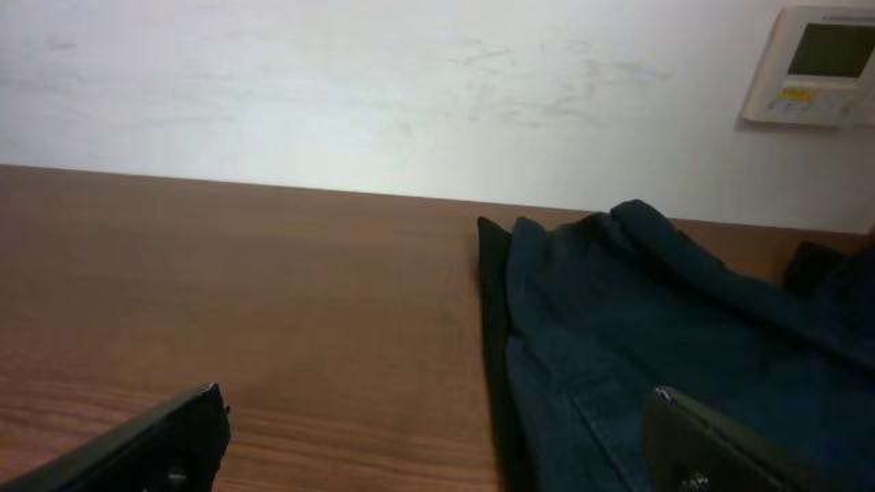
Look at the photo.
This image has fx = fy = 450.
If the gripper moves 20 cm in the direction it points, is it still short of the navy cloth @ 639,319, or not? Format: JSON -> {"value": true}
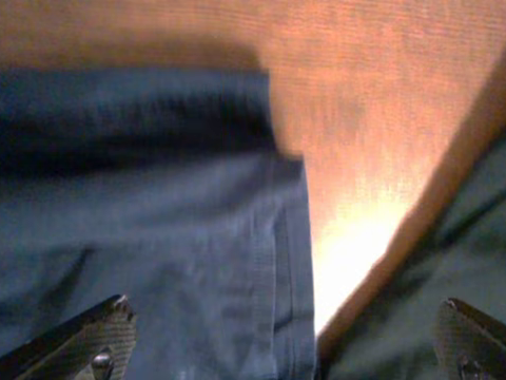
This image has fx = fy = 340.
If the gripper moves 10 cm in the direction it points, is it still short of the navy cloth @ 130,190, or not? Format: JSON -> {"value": false}
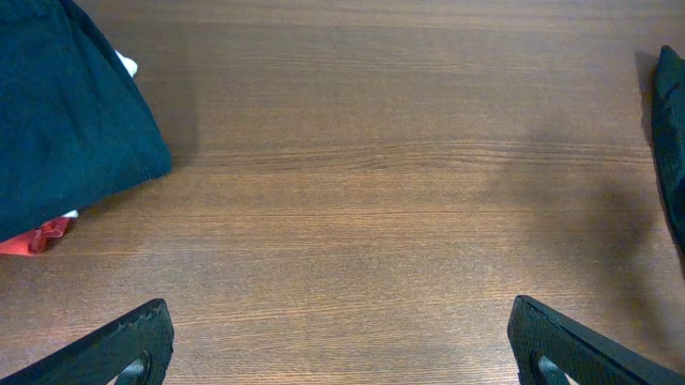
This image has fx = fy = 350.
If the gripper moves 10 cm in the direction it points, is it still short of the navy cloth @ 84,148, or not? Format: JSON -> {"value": true}
